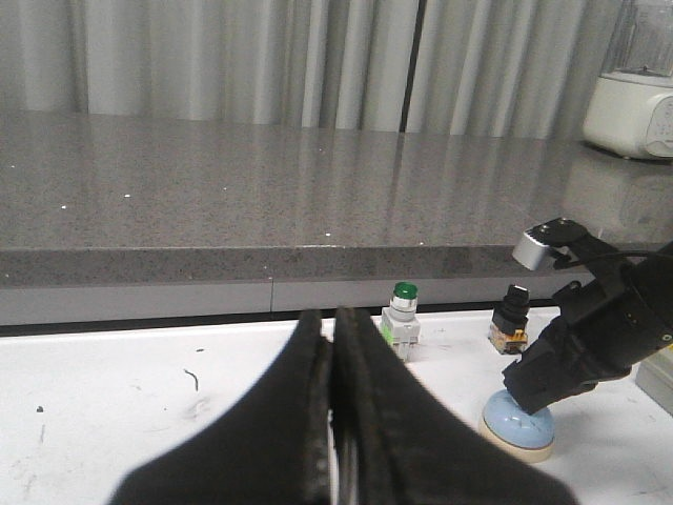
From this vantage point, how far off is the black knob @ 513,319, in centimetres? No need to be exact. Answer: 56 cm.
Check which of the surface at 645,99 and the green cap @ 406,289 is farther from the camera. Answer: The surface at 645,99.
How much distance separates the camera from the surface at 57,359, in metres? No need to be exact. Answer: 0.50 m.
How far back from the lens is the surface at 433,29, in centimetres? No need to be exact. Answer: 113 cm.
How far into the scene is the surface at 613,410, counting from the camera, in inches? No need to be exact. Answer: 20 in.
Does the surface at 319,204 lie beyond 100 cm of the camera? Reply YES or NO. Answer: NO.
